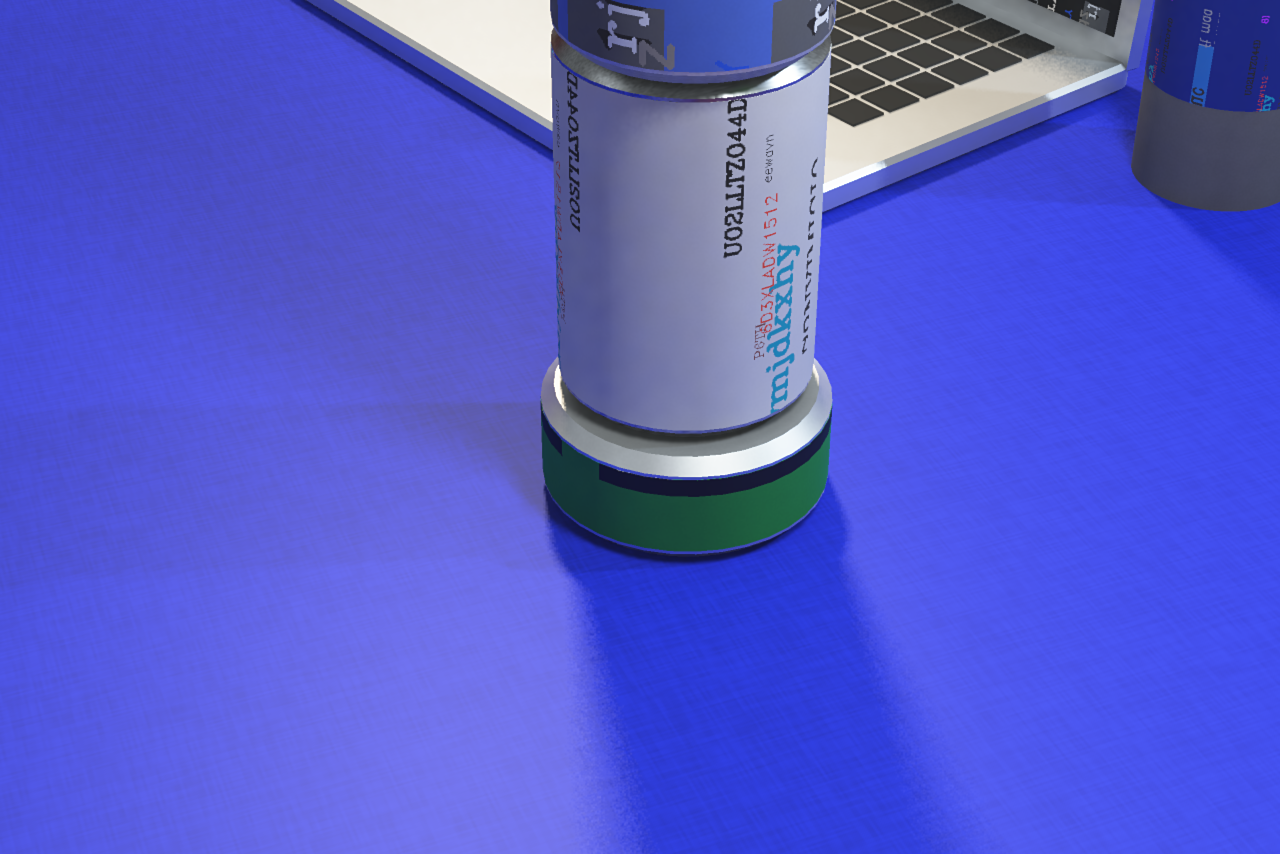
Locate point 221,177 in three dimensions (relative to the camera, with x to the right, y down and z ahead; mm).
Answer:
(-156, -93, 799)

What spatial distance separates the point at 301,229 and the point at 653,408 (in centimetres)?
22.5

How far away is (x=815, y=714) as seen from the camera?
1.831 ft

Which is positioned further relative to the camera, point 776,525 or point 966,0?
point 966,0

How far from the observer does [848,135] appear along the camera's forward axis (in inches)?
31.53

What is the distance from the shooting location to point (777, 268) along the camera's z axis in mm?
574

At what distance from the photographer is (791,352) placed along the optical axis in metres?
0.595

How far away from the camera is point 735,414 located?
0.594m

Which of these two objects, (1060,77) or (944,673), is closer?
(944,673)

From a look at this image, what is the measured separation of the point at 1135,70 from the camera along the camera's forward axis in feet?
2.869

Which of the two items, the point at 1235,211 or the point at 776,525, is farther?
the point at 1235,211

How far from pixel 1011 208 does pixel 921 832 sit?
12.57 inches

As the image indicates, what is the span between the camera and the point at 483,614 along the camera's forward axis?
1.939 feet

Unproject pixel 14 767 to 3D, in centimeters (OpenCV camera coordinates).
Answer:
(-15.8, 8.6, 54.2)

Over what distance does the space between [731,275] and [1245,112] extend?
0.905ft

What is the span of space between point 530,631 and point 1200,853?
0.184 m

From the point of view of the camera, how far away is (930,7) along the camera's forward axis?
894 millimetres

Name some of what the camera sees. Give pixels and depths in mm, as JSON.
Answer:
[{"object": "can", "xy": [687, 241], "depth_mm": 559}]
